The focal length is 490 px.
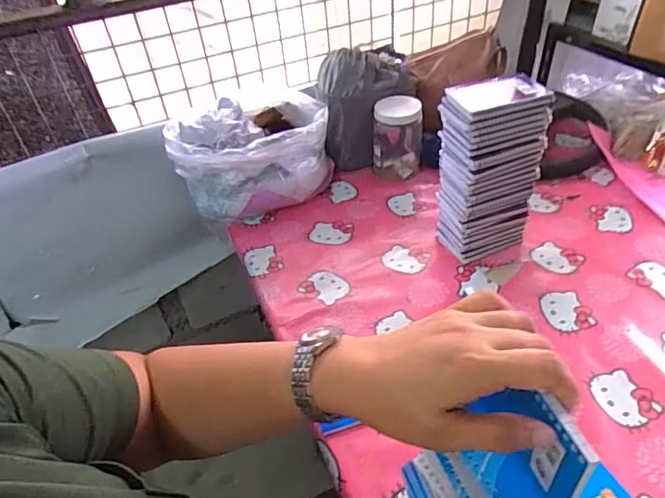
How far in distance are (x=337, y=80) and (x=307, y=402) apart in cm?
80.8

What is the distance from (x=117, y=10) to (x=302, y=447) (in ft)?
3.836

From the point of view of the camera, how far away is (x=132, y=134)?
1.000m

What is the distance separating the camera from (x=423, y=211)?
0.978 metres

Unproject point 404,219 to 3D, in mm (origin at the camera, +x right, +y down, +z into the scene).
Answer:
(142, -58, 967)

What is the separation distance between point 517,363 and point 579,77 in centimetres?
149.0

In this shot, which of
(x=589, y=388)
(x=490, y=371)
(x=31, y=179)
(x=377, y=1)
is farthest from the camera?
(x=377, y=1)

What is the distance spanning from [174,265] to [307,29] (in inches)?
23.61

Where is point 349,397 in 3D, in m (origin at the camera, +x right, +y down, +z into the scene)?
(0.010, 0.090, 0.297)

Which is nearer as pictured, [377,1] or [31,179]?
[31,179]

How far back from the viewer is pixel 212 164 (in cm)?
92.5

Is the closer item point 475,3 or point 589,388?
point 589,388

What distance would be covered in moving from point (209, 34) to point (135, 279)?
0.548 metres

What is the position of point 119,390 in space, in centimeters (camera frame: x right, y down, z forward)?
(-15.5, 10.3, 35.8)

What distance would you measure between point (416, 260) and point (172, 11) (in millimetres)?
644

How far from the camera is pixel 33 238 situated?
1007mm

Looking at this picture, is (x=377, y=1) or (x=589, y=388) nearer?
(x=589, y=388)

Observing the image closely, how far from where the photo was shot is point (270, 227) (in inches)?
38.49

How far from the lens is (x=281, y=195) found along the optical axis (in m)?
0.981

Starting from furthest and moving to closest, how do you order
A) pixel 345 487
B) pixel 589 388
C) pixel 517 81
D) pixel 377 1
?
pixel 377 1
pixel 517 81
pixel 589 388
pixel 345 487

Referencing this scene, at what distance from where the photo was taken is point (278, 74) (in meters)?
1.070

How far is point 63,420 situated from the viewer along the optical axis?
314mm

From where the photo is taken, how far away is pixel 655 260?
2.715 feet
